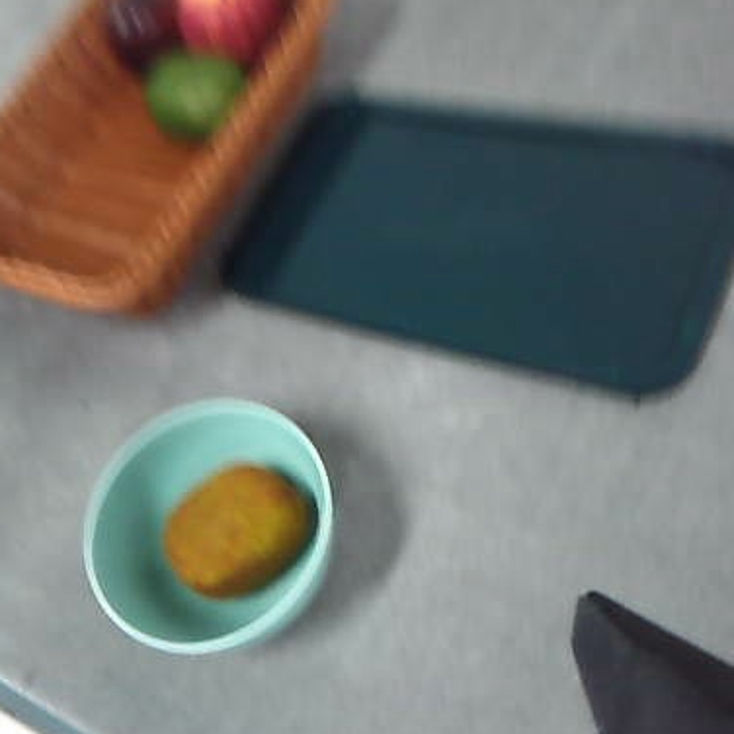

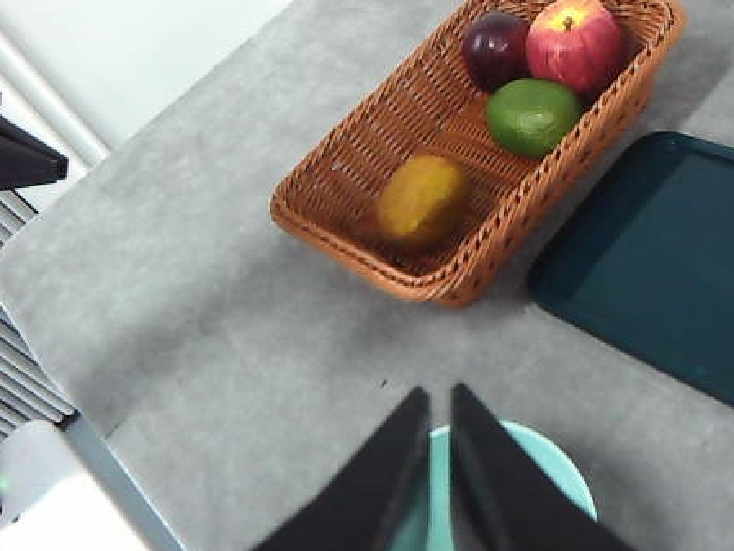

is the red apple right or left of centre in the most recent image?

right

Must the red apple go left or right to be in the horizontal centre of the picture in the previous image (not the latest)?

right

